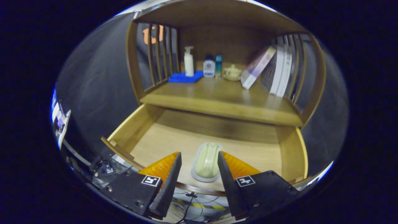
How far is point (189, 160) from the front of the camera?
0.782 ft

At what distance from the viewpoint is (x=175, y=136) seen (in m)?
0.309

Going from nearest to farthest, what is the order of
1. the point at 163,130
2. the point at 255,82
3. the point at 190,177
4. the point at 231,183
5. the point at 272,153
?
the point at 231,183 → the point at 190,177 → the point at 272,153 → the point at 163,130 → the point at 255,82

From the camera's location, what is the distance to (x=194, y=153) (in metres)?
0.258

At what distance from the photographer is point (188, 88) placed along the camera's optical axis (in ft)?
1.200

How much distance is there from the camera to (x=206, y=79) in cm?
45.9

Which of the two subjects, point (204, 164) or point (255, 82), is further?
point (255, 82)

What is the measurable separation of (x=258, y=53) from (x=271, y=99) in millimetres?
257

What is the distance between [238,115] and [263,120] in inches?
2.65

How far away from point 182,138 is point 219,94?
198 millimetres

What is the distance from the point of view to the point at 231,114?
0.746ft

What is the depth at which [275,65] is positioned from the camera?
9.72 inches

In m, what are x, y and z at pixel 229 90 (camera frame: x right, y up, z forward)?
(0.099, 0.095, 0.345)

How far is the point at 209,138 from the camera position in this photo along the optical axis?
302 mm

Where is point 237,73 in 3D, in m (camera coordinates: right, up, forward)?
(0.165, 0.212, 0.405)

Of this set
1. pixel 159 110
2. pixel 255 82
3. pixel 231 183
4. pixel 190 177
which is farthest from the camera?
pixel 255 82

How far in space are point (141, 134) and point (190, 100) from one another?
8.54 inches

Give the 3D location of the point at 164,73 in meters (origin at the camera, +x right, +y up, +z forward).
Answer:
(-0.170, 0.212, 0.406)

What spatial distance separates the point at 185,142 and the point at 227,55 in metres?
0.492

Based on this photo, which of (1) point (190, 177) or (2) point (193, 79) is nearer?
(1) point (190, 177)

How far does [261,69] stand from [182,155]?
0.425 meters

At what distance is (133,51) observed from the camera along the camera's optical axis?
0.626 ft

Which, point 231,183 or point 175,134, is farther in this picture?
point 175,134
